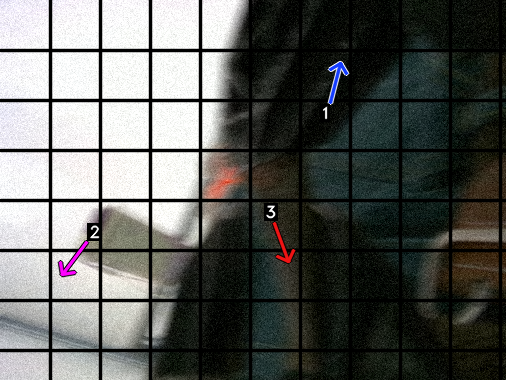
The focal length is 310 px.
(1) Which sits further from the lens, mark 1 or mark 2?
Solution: Mark 2
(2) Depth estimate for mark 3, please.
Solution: 3.3 inches
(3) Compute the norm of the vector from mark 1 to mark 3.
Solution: 2.0 inches
